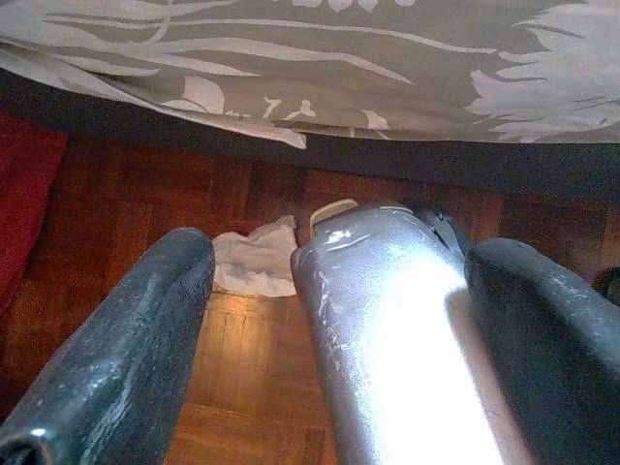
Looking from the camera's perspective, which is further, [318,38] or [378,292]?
[318,38]

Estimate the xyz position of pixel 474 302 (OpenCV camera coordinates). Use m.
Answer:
(0.039, 0.017, 0.094)

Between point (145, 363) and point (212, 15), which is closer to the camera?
point (145, 363)

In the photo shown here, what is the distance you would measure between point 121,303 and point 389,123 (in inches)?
8.42

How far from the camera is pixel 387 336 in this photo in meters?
0.101

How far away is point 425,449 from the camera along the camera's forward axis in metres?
0.079

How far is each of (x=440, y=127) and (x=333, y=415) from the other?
194mm

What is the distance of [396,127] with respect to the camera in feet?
0.814

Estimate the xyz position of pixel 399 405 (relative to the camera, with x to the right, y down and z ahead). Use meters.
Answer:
(0.019, 0.039, 0.086)

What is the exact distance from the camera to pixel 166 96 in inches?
10.60

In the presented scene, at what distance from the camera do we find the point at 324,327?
0.377ft

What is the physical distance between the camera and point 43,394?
5.2 cm

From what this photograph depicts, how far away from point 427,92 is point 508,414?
0.558ft

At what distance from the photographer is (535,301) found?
0.072m

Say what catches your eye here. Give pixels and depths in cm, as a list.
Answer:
- wooden floor (243, 388): 56.5 cm
- white crumpled cloth (254, 264): 53.6 cm

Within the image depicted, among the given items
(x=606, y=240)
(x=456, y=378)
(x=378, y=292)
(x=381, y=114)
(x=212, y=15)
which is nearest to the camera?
(x=456, y=378)

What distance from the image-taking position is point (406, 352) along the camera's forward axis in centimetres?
9.6

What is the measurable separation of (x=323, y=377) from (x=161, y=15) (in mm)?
179
